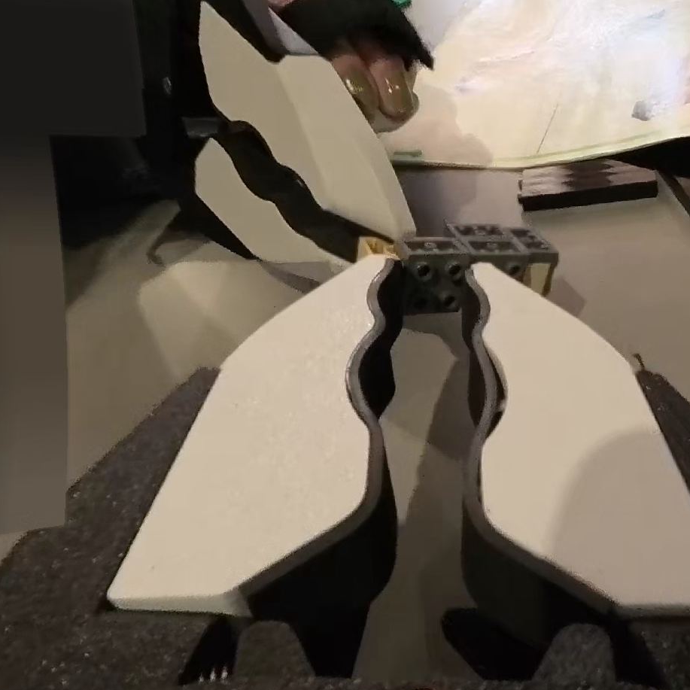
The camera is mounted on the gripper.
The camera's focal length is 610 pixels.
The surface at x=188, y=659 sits 0.063 m from the camera.
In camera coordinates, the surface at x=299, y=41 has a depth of 0.165 m.
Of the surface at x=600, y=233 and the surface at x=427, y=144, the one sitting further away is the surface at x=427, y=144.
